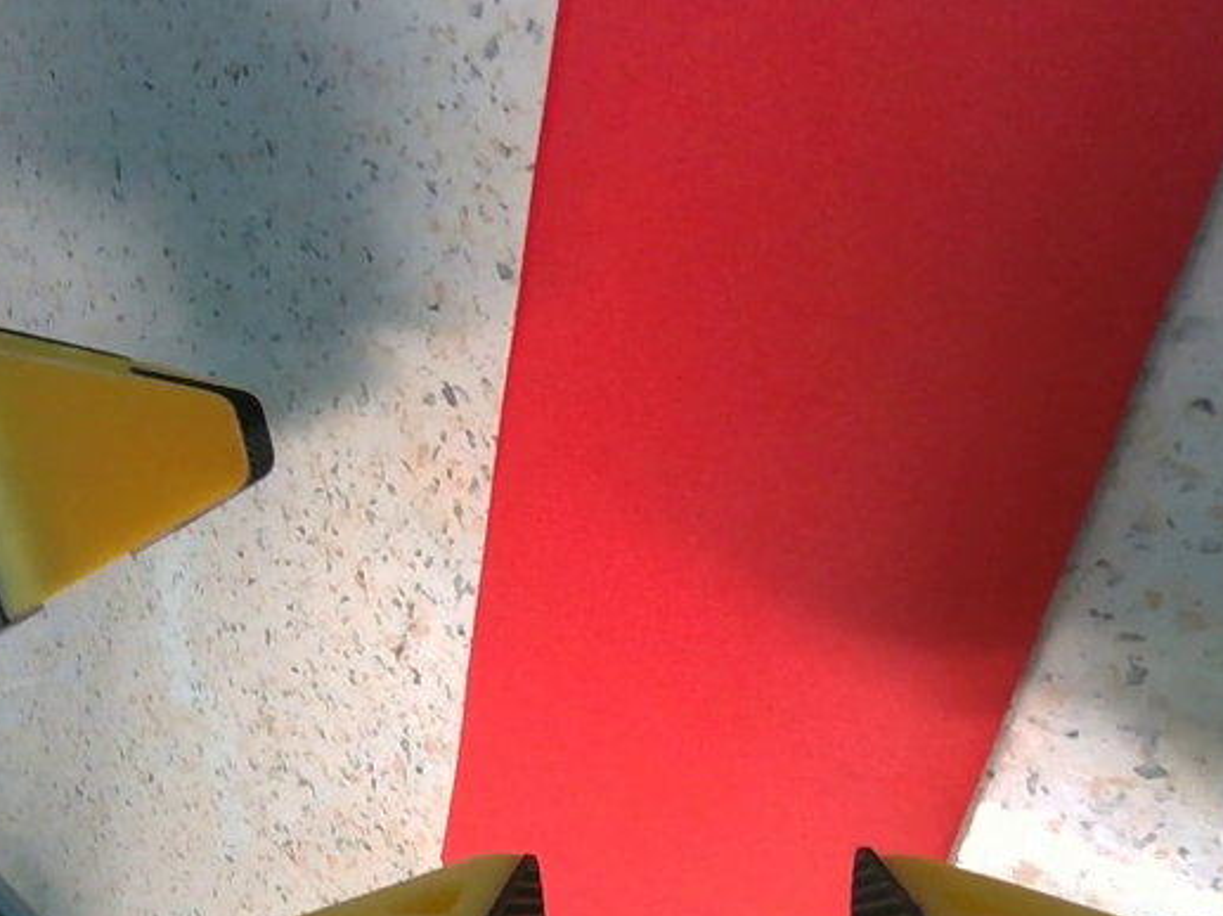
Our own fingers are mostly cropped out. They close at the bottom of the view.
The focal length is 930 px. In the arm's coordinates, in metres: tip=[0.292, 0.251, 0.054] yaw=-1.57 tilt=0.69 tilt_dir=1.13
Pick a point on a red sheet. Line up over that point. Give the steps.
Red sheet: at (848, 405)
Spot straight below the gripper: (891, 755)
Offset right in the image ≈ -0.008 m
Offset up in the image ≈ 0.048 m
Image right, in the arm's axes = (cos(yaw), sin(yaw)) = (cos(-1.57), sin(-1.57)) = (0.001, -1.000)
Image up, in the arm's axes = (-sin(yaw), cos(yaw)) = (1.000, 0.001)
Move = offset right · image right + offset up · image up = -0.008 · (0.001, -1.000) + 0.048 · (1.000, 0.001) = (0.048, 0.008) m
New position = tip + move = (0.292, 0.251) + (0.048, 0.008) = (0.340, 0.259) m
Distance to move = √(0.048² + 0.008²) = 0.049 m
Lined up already (within 0.02 m)? 0.049 ≥ 0.02, so no
